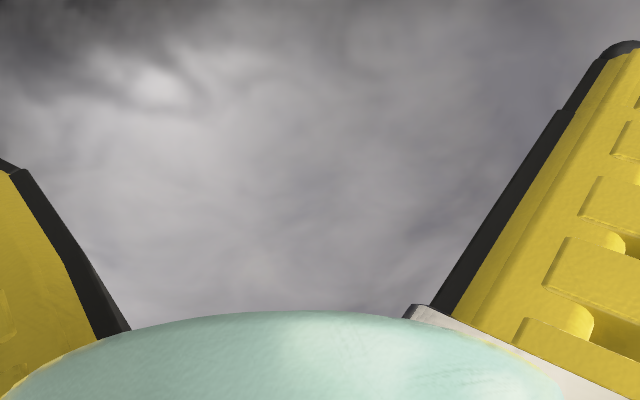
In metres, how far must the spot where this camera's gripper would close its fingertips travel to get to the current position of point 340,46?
0.049

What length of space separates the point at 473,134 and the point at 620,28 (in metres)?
0.048

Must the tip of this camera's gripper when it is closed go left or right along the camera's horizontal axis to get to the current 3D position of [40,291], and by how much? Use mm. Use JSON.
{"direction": "left", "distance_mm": 30}

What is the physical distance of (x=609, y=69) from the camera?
97 mm

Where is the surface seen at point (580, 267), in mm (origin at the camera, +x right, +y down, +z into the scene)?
(30, 8, 67)

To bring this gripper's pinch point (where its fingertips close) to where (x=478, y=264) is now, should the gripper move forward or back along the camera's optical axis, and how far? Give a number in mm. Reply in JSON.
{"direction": "back", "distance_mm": 45}

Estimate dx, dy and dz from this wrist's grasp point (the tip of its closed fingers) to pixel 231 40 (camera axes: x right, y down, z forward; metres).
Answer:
(-0.017, -0.031, 0.033)

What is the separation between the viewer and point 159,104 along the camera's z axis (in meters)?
0.162

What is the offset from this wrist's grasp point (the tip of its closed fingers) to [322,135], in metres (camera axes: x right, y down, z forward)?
(0.007, -0.009, 0.056)

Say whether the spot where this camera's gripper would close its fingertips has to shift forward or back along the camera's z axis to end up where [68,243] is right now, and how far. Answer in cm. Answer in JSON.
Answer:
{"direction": "back", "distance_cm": 3.3}

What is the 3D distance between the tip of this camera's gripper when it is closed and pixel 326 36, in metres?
0.048

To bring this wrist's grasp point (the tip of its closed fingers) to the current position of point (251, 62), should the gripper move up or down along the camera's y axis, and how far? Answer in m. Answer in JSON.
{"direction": "up", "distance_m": 0.026}

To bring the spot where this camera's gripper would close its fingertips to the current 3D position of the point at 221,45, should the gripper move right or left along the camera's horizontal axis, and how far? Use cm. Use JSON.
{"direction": "left", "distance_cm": 1.9}

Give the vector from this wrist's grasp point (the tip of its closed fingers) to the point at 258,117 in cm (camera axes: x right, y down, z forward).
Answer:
(-1.1, -1.3, 5.0)

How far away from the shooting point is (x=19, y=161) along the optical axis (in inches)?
6.73

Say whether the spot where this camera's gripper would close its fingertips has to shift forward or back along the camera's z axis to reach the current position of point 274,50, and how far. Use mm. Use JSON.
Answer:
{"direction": "forward", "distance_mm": 36}

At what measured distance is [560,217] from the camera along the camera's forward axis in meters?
0.073

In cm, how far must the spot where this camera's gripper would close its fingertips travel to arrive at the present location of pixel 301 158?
6.2

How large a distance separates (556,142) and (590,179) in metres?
0.011

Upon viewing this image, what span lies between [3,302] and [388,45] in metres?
0.114
